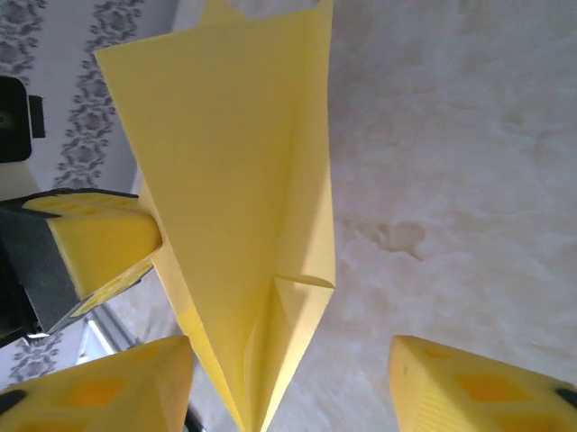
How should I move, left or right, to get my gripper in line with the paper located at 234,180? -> left
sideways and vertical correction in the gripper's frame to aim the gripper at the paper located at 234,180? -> 2.0 centimeters to the left and 2.8 centimeters up
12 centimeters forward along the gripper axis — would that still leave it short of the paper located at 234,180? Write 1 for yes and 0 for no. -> 0
